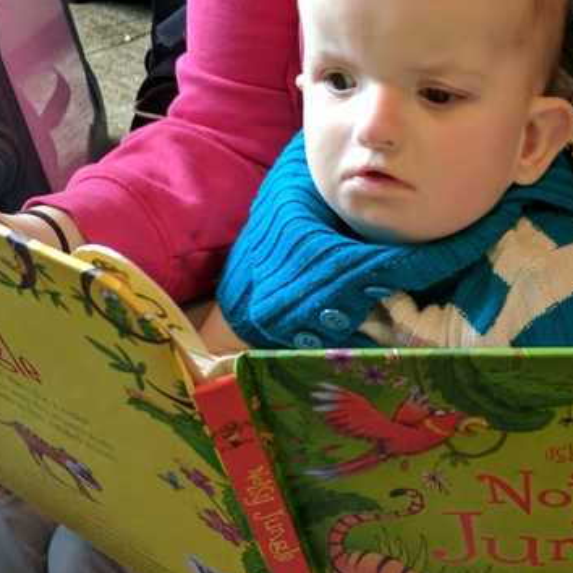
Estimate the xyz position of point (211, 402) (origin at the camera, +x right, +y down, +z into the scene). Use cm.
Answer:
(-3, 5, 51)

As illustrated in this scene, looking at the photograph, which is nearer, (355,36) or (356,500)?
(356,500)

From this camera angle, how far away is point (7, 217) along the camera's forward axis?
0.78 m

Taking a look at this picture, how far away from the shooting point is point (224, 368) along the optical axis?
509 millimetres

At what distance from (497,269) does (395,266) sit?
6 cm

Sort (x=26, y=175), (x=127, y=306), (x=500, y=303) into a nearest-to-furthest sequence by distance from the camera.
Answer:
(x=127, y=306) → (x=500, y=303) → (x=26, y=175)

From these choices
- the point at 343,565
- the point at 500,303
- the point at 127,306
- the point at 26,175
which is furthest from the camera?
the point at 26,175

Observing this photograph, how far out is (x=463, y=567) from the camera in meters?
0.59

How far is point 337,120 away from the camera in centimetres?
75

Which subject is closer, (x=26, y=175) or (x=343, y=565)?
(x=343, y=565)

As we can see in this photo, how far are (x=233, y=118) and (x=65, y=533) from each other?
0.37 m

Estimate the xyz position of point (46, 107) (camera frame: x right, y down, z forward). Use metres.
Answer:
(-0.26, -0.20, 1.31)

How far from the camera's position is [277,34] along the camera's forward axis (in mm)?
921

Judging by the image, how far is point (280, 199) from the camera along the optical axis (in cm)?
83

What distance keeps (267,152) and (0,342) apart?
0.37m

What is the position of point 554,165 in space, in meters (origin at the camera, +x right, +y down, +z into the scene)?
(0.18, -0.08, 0.79)

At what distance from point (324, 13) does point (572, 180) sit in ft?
0.67

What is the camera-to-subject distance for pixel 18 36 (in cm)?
124

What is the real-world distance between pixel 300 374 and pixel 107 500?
261 millimetres

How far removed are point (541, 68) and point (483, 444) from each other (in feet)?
1.07

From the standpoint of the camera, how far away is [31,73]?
1270 mm

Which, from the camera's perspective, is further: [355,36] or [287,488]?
[355,36]

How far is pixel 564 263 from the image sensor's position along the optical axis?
740mm
